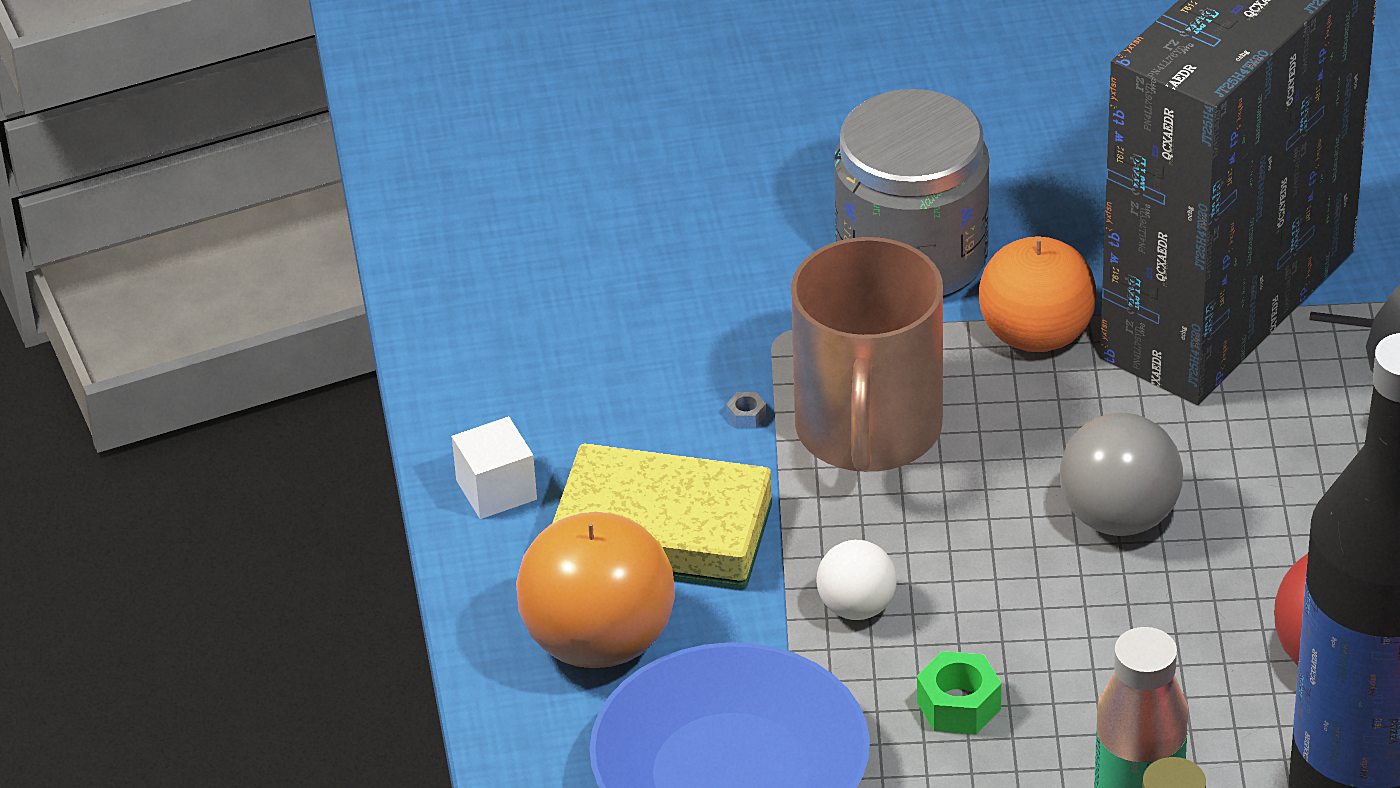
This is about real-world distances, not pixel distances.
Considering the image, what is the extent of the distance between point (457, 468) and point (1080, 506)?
34.7 cm

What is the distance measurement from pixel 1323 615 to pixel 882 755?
0.265m

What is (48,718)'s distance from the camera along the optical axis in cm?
344.4

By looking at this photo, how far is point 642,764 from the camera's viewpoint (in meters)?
2.229

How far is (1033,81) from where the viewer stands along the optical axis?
2.638m

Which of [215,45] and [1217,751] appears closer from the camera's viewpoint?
[1217,751]

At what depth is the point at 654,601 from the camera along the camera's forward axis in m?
2.254

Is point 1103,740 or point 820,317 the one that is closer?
point 1103,740

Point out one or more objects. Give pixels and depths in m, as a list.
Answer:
- jar (916, 179): 2.430 m
- bottle (1139, 710): 2.098 m

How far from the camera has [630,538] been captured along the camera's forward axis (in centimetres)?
225.9

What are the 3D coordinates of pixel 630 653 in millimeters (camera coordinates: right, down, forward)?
(-37, 136, 2263)

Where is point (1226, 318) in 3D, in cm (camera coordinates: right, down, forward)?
(29.4, -4.2, 240.0)

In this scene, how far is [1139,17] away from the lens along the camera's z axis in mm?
2680

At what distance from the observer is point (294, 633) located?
11.492ft

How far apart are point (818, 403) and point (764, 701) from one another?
0.196 metres

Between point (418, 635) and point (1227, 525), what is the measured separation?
126.3cm

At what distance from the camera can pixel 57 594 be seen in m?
3.545

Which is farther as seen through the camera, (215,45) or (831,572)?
(215,45)
